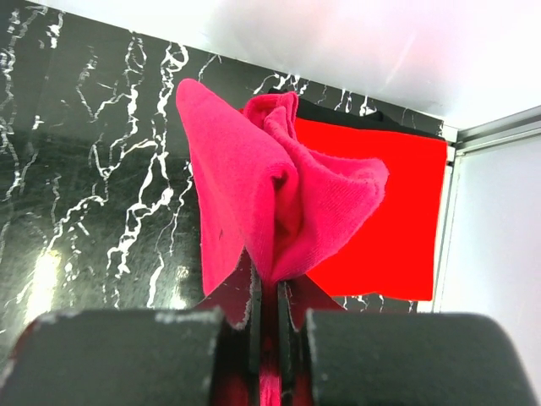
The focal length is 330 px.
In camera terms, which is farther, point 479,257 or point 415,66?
point 479,257

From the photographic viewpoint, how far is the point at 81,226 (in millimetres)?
369

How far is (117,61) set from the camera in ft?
1.256

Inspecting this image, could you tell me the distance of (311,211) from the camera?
10.5cm

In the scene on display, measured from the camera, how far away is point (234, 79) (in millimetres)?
413

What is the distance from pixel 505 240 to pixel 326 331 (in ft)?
1.601

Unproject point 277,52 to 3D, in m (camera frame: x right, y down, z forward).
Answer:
(0.004, -0.178, 0.380)

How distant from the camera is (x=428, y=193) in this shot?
39.5 centimetres

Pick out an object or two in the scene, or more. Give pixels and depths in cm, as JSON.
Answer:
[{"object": "red t-shirt", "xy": [385, 211], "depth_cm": 39.6}]

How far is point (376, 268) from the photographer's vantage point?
1.310ft

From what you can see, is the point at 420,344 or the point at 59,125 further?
the point at 59,125

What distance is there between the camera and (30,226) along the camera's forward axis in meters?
0.358

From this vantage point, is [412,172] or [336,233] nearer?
[336,233]

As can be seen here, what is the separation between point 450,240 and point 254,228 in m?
0.492

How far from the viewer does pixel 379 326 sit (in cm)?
3.3

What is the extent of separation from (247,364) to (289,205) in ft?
0.198

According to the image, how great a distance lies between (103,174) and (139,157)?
0.143 ft

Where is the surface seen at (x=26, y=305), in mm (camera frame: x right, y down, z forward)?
(-268, 107, 354)
